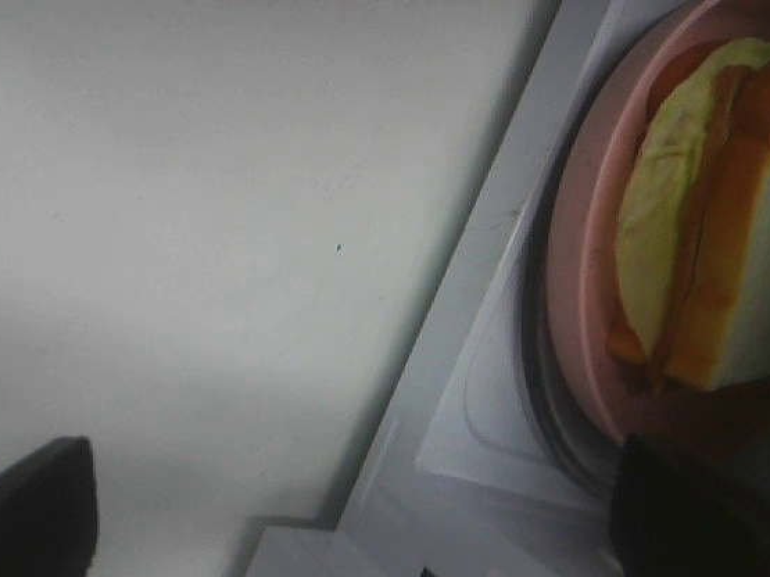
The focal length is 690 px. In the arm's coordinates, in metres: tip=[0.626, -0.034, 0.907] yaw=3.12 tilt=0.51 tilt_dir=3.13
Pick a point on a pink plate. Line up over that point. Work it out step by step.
Pink plate: at (709, 423)
Going straight down, the gripper lands at: (133, 256)
Error right in the picture ≈ 0.237 m
Error up in the picture ≈ -0.093 m
Picture right, in the arm's axes = (cos(yaw), sin(yaw)) = (cos(3.12), sin(3.12)) = (-1.000, 0.022)
Picture up, in the arm's axes = (-sin(yaw), cos(yaw)) = (-0.022, -1.000)
Move = error right * picture right + error up * picture up = 0.237 * (-1.000, 0.022) + (-0.093) * (-0.022, -1.000) = (-0.235, 0.098) m
New position = tip + move = (0.626, -0.034) + (-0.235, 0.098) = (0.391, 0.064) m
Distance to move = sqrt((-0.235)^2 + 0.098^2) = 0.255 m
Lined up to begin with (within 0.02 m)? 0.255 >= 0.02, so no
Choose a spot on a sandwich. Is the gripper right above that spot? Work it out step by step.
Sandwich: at (709, 214)
Going straight down, the gripper lands at: (133, 256)
Error right in the picture ≈ 0.207 m
Error up in the picture ≈ 0.010 m
Picture right, in the arm's axes = (cos(yaw), sin(yaw)) = (cos(3.12), sin(3.12)) = (-1.000, 0.022)
Picture up, in the arm's axes = (-sin(yaw), cos(yaw)) = (-0.022, -1.000)
Move = error right * picture right + error up * picture up = 0.207 * (-1.000, 0.022) + 0.010 * (-0.022, -1.000) = (-0.207, -0.005) m
New position = tip + move = (0.626, -0.034) + (-0.207, -0.005) = (0.419, -0.039) m
Distance to move = sqrt((-0.207)^2 + (-0.005)^2) = 0.207 m
Lined up (within 0.02 m)? 0.207 >= 0.02, so no
